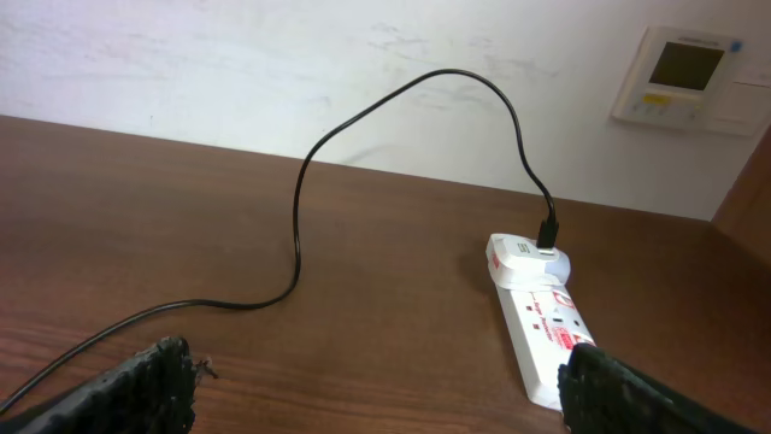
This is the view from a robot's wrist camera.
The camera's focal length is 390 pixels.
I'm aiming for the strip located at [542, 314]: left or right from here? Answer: Right
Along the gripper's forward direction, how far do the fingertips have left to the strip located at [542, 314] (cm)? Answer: About 20.1 cm
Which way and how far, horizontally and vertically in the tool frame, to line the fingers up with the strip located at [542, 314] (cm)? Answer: Right by 13.8 cm / down by 14.6 cm
